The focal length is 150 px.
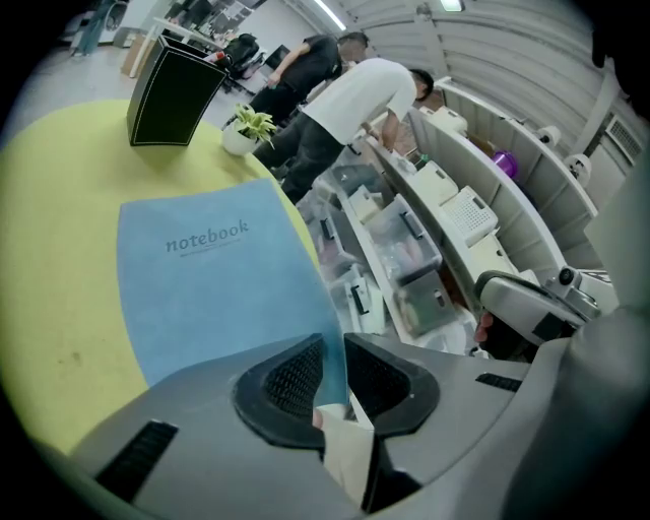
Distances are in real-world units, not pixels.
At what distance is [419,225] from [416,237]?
6.3 cm

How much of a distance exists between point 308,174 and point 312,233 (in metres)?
0.450

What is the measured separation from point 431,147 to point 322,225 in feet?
3.960

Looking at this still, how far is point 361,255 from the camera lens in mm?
946

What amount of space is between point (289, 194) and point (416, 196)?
0.768 m

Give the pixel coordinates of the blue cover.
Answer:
[212, 295]

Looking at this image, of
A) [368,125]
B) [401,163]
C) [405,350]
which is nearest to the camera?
[405,350]

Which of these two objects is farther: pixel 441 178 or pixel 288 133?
pixel 288 133

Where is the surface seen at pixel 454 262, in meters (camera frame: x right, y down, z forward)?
(0.924, 0.025, 0.957)

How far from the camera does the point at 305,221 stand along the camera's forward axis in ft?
4.061

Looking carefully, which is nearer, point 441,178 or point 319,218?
point 441,178

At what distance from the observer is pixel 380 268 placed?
0.827 metres

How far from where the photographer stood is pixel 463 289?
90.9cm

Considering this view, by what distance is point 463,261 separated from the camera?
1.884 feet

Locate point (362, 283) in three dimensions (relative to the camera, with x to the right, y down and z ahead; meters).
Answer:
(0.187, 0.144, 0.875)

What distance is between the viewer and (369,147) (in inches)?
43.04

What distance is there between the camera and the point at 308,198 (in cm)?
119.0

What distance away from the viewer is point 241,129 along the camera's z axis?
0.590 feet
